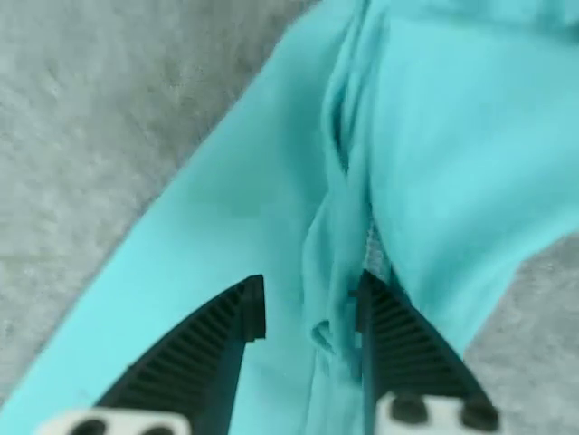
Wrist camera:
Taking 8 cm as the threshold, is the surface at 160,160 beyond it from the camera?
yep

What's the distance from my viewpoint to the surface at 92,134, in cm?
about 16.2 cm

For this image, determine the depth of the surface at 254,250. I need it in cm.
about 14.4 cm

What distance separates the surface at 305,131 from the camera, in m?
about 0.131 m

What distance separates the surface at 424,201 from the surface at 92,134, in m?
about 0.127 m

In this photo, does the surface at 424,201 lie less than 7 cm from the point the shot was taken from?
nope

